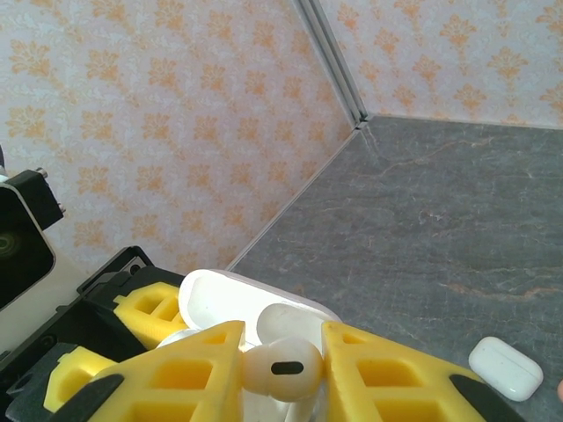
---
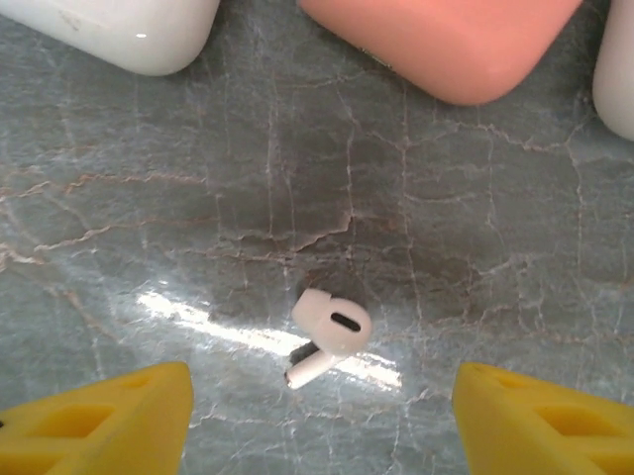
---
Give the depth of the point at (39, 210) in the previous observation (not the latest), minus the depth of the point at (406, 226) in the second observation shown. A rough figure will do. 3 centimetres
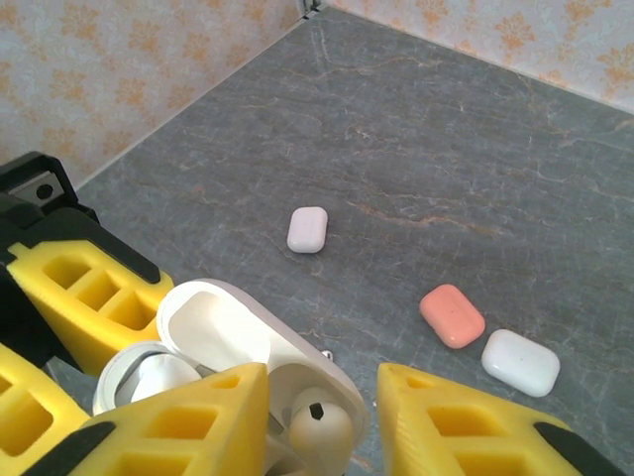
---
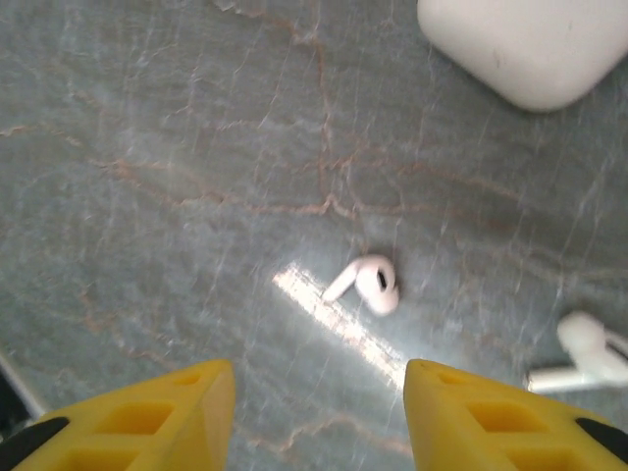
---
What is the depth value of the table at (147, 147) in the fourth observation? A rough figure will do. 20 centimetres
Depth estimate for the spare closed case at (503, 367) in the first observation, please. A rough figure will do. 34 centimetres
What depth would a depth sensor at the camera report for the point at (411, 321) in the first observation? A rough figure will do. 44 centimetres
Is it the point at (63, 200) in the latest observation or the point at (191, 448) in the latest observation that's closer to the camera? the point at (191, 448) in the latest observation
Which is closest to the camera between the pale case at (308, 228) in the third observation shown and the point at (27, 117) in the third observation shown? the pale case at (308, 228) in the third observation shown
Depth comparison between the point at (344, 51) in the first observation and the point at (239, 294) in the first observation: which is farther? the point at (344, 51) in the first observation
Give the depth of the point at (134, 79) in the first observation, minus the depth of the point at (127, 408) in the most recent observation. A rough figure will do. 51 centimetres
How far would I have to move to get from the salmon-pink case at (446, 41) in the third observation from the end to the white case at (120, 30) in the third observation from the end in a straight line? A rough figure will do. 7 centimetres
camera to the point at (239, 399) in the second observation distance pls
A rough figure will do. 12 centimetres
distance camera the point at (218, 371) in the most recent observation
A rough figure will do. 8 centimetres
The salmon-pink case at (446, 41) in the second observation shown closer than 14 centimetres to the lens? yes
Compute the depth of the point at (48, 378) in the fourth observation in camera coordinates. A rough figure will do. 26 centimetres
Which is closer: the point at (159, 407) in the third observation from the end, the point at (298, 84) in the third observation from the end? the point at (159, 407) in the third observation from the end
